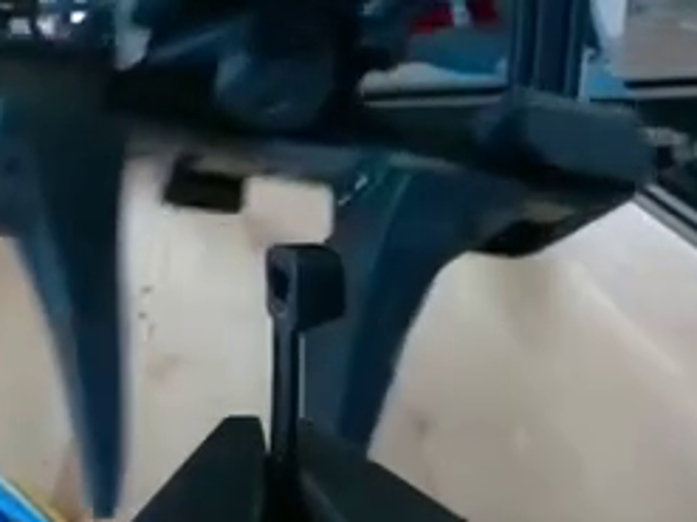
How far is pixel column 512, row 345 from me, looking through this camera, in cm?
around 31.7 centimeters
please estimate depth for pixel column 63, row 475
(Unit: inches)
around 9.3 inches
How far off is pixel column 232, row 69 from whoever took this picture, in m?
around 0.188 meters
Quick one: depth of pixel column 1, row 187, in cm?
around 18.3 centimeters
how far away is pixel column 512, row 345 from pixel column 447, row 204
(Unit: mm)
around 129 millimeters
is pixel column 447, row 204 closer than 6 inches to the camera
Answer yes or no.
no
